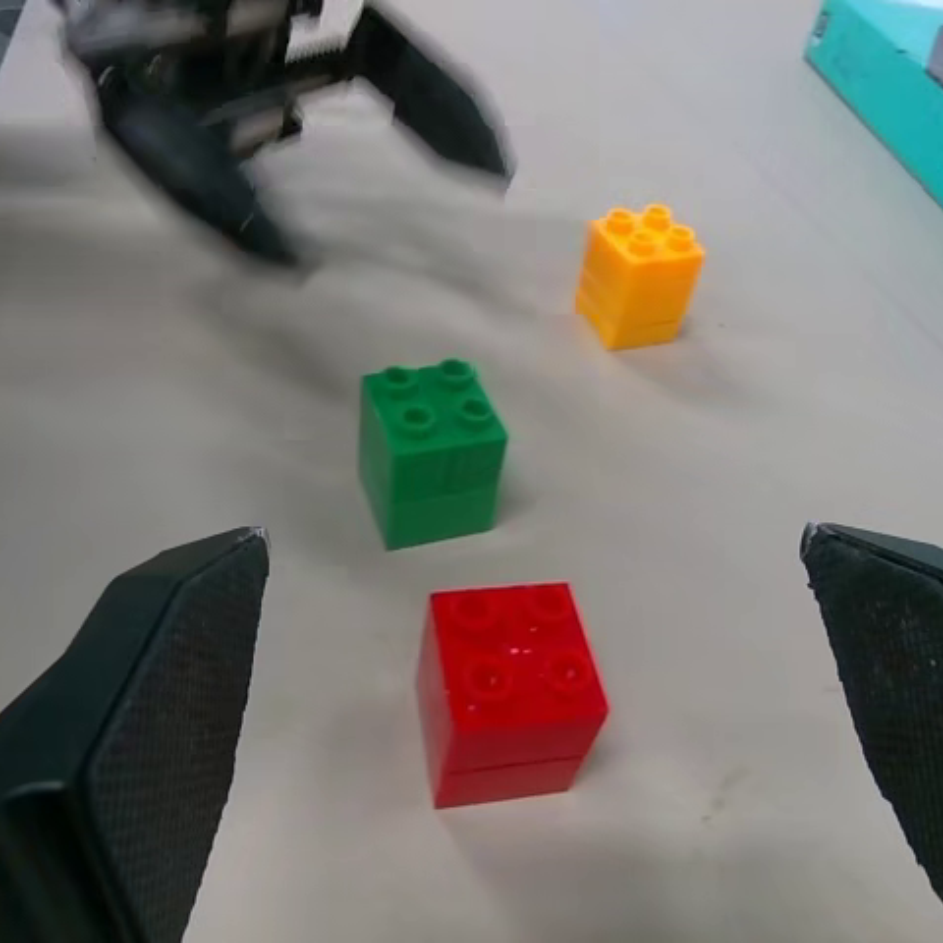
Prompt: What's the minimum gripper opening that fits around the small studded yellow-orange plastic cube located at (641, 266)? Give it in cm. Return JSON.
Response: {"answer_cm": 3.9}

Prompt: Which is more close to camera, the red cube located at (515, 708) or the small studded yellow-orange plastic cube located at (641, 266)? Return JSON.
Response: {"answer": "red cube"}

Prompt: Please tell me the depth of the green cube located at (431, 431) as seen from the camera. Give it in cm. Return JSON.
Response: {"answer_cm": 19.0}

